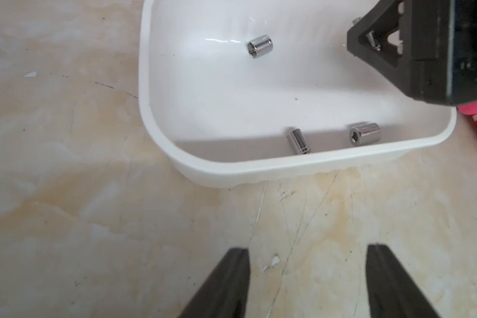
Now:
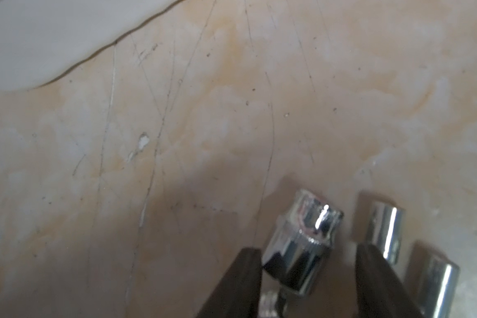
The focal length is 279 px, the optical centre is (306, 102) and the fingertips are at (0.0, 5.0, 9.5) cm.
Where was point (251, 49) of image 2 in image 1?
[352, 223]
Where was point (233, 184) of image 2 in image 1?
[331, 316]
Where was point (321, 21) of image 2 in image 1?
[391, 223]
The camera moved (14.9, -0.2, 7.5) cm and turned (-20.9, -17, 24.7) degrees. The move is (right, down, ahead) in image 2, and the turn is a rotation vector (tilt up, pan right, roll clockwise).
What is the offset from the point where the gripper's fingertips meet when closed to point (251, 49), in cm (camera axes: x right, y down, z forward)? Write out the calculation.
Match in image 1: (352, 223)
Lens distortion: small
Without the rotation = (352, 223) rotated by (20.9, 17, -24.7) degrees = (464, 75)
Disparity in x = 464 − 251 = 213 px
Pixels from centre = 464 − 306 = 158 px
Depth = (focal length × move right − pixels from centre × move ahead) / disparity = (279 × 14.9 − 158 × 7.5) / 213 = (4157.1 − 1185) / 213 = 2972.1 / 213 = 14.0 cm
Right of the camera ≈ -2.8 cm
Down from the camera ≈ -2.5 cm
Offset = (right, down, depth) − fingertips = (-2.8, -2.5, 14.0) − (0.0, 5.0, 9.5) = (-2.8, -7.5, 4.5) cm
Between the fingers? no
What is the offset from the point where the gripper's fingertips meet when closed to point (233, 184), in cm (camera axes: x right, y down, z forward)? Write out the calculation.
Match in image 1: (331, 316)
Lens distortion: small
Without the rotation = (331, 316) rotated by (20.9, 17, -24.7) degrees = (469, 158)
Disparity in x = 469 − 233 = 236 px
Pixels from centre = 469 − 306 = 163 px
Depth = (focal length × move right − pixels from centre × move ahead) / disparity = (279 × 14.9 − 163 × 7.5) / 236 = (4157.1 − 1222.5) / 236 = 2934.6 / 236 = 12.4 cm
Right of the camera ≈ -3.3 cm
Down from the camera ≈ 3.4 cm
Offset = (right, down, depth) − fingertips = (-3.3, 3.4, 12.4) − (0.0, 5.0, 9.5) = (-3.3, -1.6, 2.9) cm
Between the fingers? no
